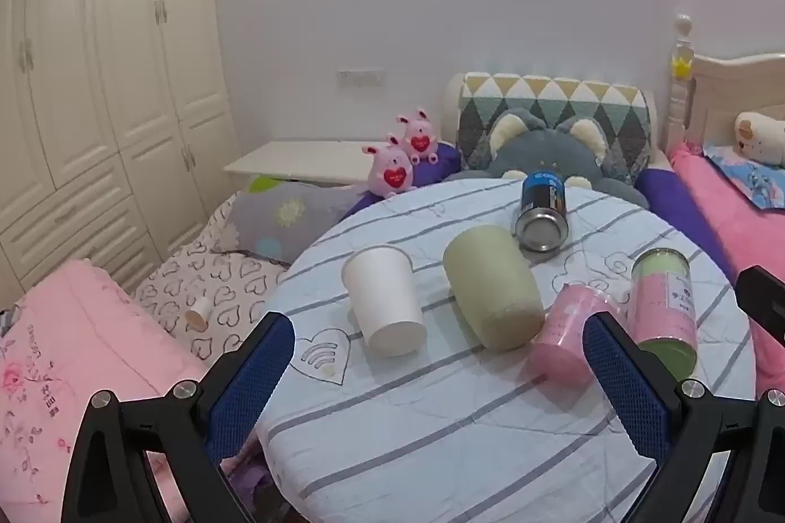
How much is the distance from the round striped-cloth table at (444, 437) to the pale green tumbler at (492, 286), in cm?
13.4 centimeters

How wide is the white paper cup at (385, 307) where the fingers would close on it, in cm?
6.0 centimeters

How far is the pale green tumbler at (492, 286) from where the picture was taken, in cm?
29.6 centimeters

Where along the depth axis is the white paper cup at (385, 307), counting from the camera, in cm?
28.6 centimeters

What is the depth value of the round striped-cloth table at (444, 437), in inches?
9.0 inches

